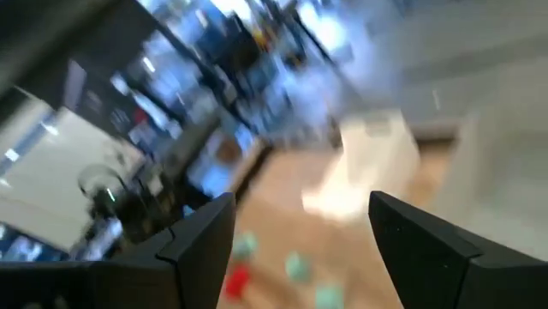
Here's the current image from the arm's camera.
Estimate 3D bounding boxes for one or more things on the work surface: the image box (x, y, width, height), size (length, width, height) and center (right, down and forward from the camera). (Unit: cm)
1. mint green block: [285, 252, 26, 30], [6.3, 3.9, 3.2], [4.3, 19.5, 50.7] cm

